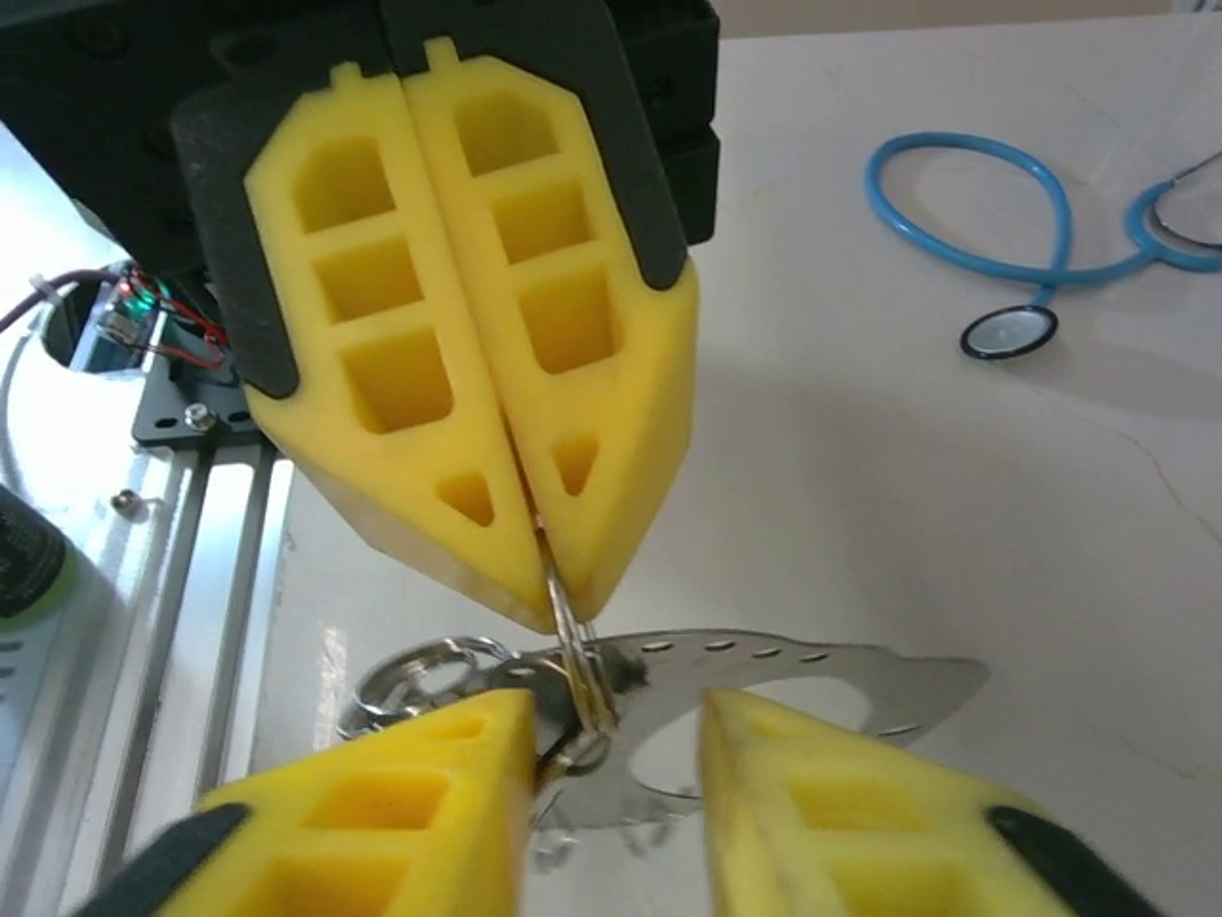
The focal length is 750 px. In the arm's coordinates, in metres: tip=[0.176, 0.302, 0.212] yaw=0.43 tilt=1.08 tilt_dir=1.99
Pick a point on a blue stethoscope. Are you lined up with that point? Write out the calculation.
Blue stethoscope: pixel (1012, 333)
Going straight down, the gripper lands at: (604, 886)
Error right in the image ≈ 0.206 m
Error up in the image ≈ 0.245 m
Image right, in the arm's axes = (cos(yaw), sin(yaw)) = (cos(0.43), sin(0.43)) = (0.909, 0.417)
Image up, in the arm's axes = (-sin(yaw), cos(yaw)) = (-0.417, 0.909)
Move = error right · image right + error up · image up = 0.206 · (0.909, 0.417) + 0.245 · (-0.417, 0.909) = (0.085, 0.309) m
Goal = tip + move = (0.176, 0.302) + (0.085, 0.309) = (0.261, 0.611) m
Distance to move = √(0.085² + 0.309²) = 0.320 m
Lined up (within 0.02 m)? 0.320 ≥ 0.02, so no
